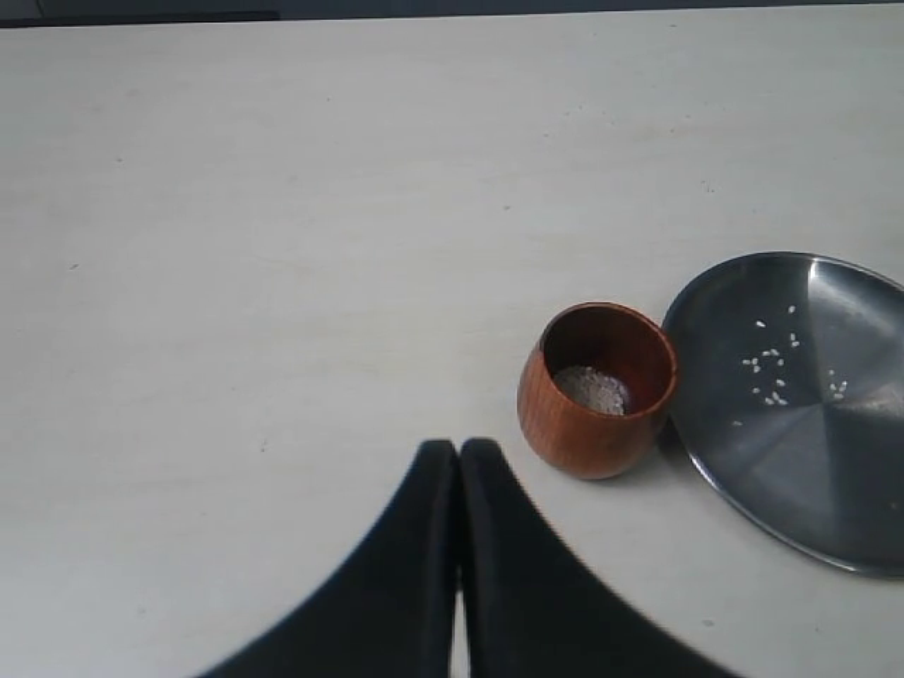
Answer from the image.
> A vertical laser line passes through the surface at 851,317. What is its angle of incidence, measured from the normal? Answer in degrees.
18
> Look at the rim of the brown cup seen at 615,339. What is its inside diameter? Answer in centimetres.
6.4
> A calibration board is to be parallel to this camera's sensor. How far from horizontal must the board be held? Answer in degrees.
32
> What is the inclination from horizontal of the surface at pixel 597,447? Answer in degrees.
85
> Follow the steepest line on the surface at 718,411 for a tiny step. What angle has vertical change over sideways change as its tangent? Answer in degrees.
11
